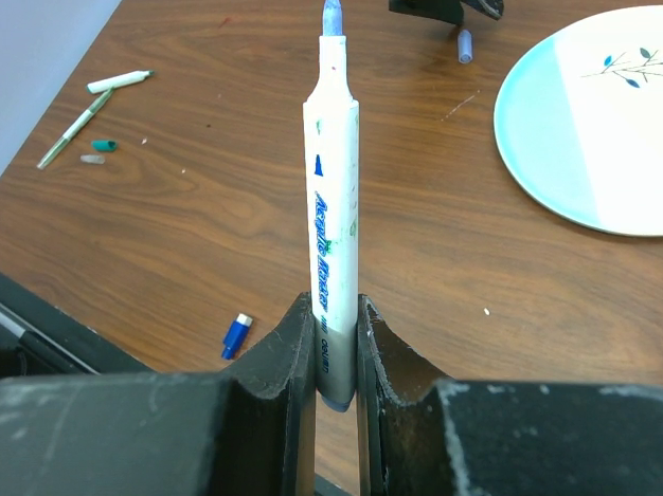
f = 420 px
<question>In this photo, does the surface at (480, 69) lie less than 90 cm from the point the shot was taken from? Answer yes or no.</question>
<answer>Yes.</answer>
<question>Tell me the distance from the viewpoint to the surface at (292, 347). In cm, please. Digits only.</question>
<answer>9.5</answer>
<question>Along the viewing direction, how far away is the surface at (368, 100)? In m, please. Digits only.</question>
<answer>0.421</answer>
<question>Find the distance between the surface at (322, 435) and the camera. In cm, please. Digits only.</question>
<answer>31.6</answer>
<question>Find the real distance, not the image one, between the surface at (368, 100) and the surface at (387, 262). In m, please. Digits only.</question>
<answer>0.176</answer>
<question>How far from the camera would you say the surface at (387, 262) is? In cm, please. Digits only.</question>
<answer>35.0</answer>
